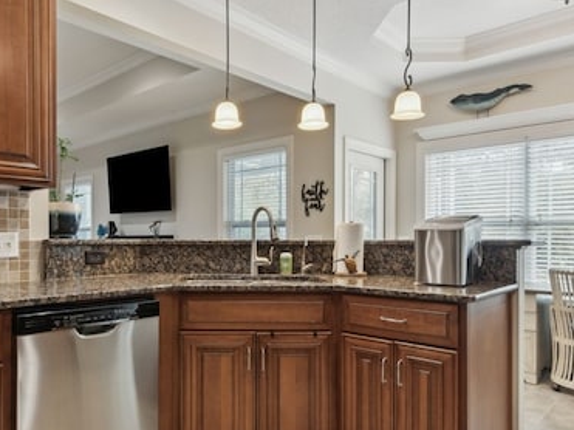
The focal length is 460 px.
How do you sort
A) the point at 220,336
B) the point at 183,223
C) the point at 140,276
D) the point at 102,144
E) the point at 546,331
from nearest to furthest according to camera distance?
the point at 220,336
the point at 140,276
the point at 546,331
the point at 183,223
the point at 102,144

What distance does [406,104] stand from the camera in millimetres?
2618

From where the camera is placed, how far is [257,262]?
2709mm

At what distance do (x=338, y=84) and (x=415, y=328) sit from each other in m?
2.79

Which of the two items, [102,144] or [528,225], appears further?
[102,144]

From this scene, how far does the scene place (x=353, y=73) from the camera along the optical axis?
14.4 feet

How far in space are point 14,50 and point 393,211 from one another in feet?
13.3

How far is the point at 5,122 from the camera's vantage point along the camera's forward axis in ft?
5.83

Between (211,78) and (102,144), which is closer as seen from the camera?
(211,78)

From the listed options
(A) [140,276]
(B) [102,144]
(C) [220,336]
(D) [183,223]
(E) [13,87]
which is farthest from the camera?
(B) [102,144]

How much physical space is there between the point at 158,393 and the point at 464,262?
59.2 inches

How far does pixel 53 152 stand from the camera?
6.41 ft

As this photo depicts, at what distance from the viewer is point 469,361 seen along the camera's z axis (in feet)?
6.18

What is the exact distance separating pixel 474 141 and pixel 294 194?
183 cm

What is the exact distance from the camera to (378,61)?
4206 mm

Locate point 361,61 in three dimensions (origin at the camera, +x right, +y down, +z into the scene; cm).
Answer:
(62, -133, 415)

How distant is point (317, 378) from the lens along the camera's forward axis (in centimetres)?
219

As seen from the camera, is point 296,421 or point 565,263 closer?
point 296,421

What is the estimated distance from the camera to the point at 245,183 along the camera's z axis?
502 cm

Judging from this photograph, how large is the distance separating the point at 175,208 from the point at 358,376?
3980 millimetres

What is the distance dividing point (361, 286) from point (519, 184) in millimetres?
3098

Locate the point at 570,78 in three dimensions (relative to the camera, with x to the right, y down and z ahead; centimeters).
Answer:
(235, -114, 423)

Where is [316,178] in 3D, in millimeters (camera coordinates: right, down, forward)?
(251, -332, 4359)
